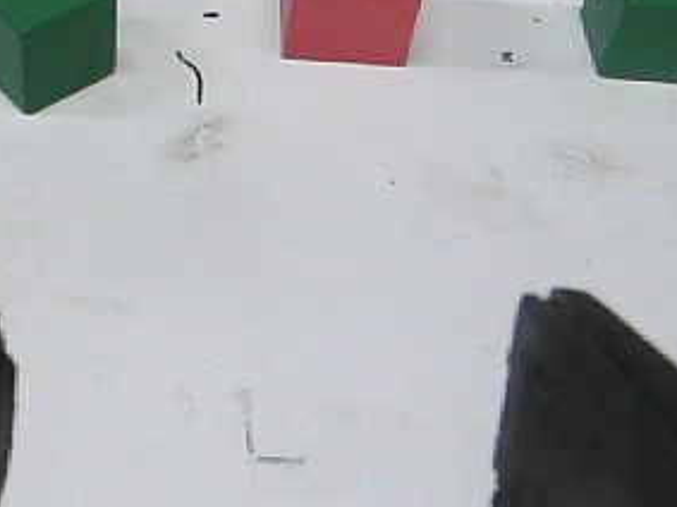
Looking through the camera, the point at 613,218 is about 0.51 m away.
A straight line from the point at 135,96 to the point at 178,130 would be 0.03 m long.
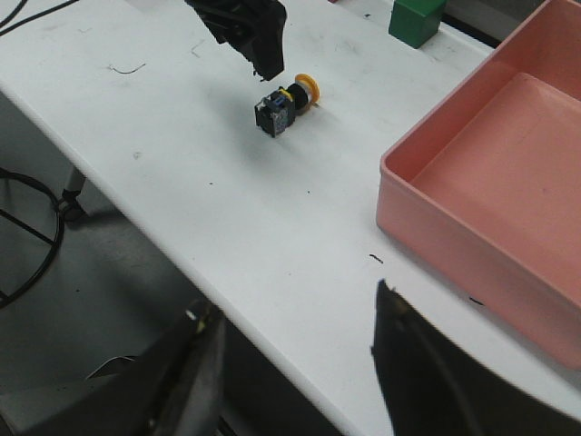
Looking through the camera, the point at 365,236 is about 0.45 m away.
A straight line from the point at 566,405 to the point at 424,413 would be 0.39 m long.
